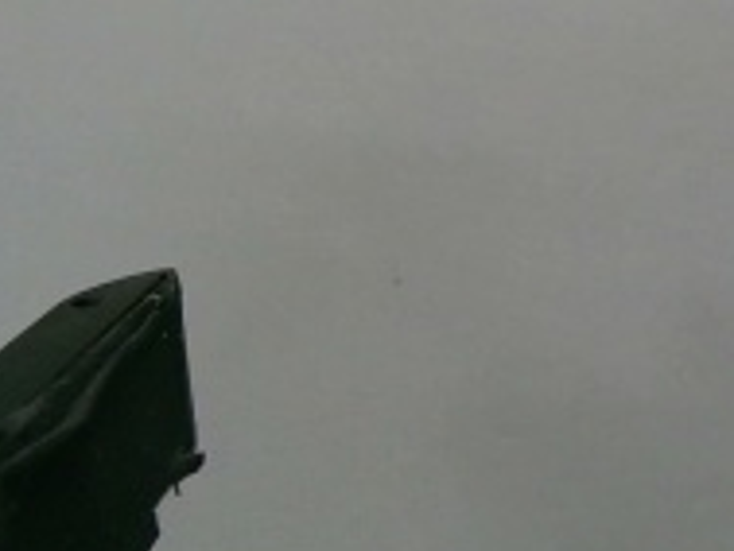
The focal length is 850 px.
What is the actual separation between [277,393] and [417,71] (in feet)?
0.28

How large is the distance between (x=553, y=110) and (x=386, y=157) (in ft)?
0.13

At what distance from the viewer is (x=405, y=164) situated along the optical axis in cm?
18.6

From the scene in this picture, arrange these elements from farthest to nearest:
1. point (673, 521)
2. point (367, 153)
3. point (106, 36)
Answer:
point (106, 36)
point (367, 153)
point (673, 521)

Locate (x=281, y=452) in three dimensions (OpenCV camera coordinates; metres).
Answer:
(-0.015, 0.032, 0.155)

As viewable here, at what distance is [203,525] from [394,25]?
126 mm

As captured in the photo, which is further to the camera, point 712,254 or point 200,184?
point 200,184

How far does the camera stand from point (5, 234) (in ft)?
0.62

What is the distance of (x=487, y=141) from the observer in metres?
0.19

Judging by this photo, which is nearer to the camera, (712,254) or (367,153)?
(712,254)

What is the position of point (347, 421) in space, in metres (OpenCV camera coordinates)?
(-0.003, 0.027, 0.157)

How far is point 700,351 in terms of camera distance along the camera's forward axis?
0.508 ft

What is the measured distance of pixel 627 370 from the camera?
0.508 ft

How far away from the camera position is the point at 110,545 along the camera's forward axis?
3.14 inches

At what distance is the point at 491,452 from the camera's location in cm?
15.0

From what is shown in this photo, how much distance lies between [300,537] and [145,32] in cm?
13.4

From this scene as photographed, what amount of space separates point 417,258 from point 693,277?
56 millimetres

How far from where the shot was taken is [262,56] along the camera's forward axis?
0.685ft

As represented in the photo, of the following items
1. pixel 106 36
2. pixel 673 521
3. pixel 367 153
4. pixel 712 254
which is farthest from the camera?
pixel 106 36

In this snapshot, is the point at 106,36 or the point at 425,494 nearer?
the point at 425,494

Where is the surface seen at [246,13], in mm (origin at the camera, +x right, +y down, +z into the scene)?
(-30, -66, 218)

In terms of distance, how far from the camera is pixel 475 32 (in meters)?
0.21
